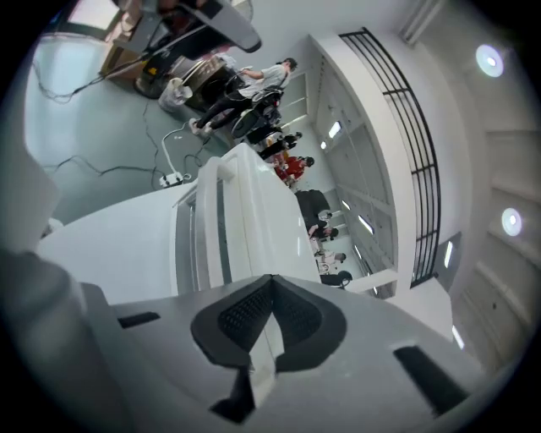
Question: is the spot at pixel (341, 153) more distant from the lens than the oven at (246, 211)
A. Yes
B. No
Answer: A. Yes

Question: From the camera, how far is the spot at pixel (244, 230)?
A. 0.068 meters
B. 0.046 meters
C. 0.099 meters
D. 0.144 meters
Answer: D. 0.144 meters

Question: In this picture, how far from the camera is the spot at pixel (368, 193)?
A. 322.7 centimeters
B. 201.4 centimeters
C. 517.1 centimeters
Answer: A. 322.7 centimeters

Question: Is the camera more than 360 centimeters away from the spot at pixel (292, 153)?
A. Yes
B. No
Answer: A. Yes

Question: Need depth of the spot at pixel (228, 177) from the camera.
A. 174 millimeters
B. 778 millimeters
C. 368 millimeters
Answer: A. 174 millimeters

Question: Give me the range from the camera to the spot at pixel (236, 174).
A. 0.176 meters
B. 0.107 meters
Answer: A. 0.176 meters

